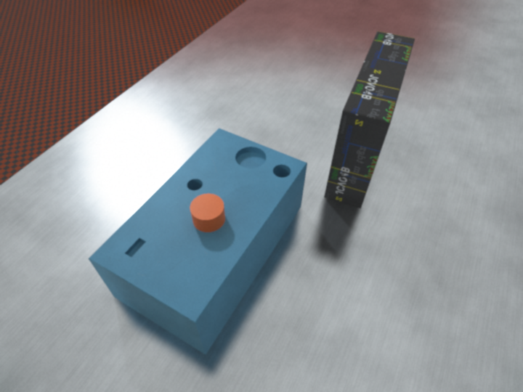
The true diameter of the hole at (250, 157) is 1.0 in.
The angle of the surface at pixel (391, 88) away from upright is 90 degrees.
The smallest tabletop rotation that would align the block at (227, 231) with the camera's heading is 29 degrees.
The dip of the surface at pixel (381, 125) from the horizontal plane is 90 degrees.
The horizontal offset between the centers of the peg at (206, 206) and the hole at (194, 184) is 1.4 in.
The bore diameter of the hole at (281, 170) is 0.6 in.
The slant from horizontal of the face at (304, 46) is 0 degrees.
